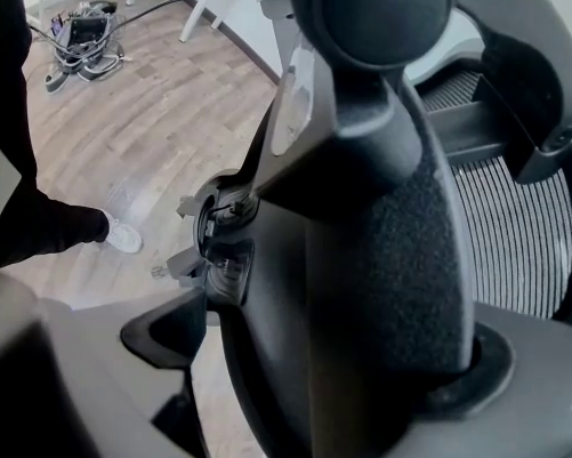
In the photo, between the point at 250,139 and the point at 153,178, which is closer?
the point at 153,178

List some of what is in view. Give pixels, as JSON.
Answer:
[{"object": "black chair bar", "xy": [387, 254]}, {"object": "mesh", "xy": [514, 230]}]

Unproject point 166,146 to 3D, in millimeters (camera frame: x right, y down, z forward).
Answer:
(-658, -428, 769)

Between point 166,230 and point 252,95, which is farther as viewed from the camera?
point 252,95

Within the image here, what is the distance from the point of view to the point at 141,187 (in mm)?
688

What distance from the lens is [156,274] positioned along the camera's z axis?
71.8 cm

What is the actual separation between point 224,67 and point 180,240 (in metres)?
1.364

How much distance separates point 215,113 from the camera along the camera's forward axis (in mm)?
969

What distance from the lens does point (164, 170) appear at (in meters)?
0.769

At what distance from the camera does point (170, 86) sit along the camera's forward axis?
75.5 cm

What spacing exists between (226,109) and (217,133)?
0.780ft

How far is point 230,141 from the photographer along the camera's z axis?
103.5 centimetres

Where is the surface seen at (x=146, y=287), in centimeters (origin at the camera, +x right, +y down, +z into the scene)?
(-64.8, 28.3, 67.6)

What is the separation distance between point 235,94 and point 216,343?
168.5 centimetres

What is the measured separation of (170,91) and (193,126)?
0.285m

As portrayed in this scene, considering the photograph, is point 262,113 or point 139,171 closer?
point 139,171

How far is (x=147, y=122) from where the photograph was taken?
69.0 cm

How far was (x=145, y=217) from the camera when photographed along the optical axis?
0.702 metres
